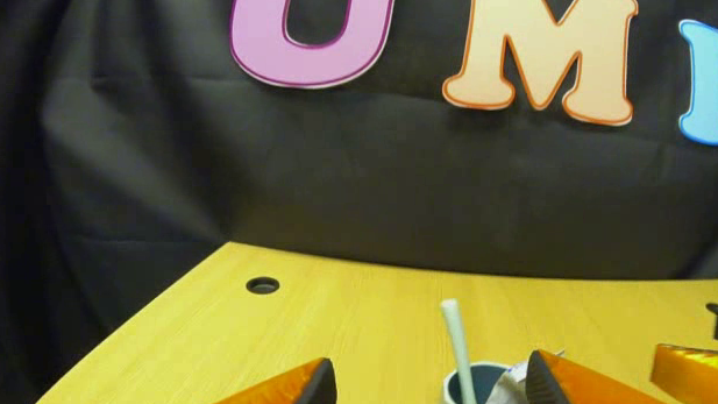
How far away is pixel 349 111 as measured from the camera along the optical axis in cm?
55.9

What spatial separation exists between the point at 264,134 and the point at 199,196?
17.3 cm

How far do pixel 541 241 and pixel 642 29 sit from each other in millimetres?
490

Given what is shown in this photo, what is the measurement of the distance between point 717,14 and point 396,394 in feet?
3.122

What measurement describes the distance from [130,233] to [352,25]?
554 millimetres

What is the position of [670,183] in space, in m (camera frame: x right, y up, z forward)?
(0.586, 0.042, 0.526)

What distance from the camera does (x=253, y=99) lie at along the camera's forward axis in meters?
0.559

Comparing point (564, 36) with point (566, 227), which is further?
point (566, 227)

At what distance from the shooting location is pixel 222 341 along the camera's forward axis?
1.332 ft

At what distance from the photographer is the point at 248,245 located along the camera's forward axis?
677mm

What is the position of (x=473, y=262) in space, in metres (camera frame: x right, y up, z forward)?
(0.203, -0.126, 0.642)

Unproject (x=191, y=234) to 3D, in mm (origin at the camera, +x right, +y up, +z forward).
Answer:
(-309, -65, 632)

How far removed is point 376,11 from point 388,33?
4.4cm

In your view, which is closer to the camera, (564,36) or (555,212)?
(564,36)

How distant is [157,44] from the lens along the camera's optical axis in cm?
51.6

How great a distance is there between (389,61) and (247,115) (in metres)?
0.242

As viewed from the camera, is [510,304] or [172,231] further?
[172,231]

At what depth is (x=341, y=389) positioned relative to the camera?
13.72 inches

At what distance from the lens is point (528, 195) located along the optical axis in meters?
0.579

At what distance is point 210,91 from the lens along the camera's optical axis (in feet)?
1.808

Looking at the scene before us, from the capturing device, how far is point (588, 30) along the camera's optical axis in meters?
0.466
